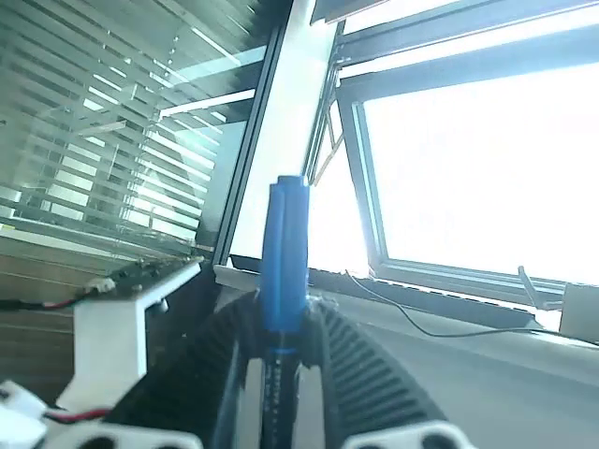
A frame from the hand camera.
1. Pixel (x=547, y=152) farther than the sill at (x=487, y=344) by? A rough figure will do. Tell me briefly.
269 millimeters.
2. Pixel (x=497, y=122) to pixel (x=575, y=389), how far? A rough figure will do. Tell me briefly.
Best guess: 480 millimeters.
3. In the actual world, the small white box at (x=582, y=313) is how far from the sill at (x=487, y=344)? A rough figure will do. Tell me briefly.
95 millimeters or so.
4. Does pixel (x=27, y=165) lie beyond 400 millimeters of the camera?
Yes
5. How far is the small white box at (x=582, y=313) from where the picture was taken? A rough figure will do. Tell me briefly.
412 millimeters from the camera.
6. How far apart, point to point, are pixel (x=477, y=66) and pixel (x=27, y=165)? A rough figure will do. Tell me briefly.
701 millimeters or so.
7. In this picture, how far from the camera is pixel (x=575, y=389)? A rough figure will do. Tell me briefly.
About 381 millimeters from the camera.
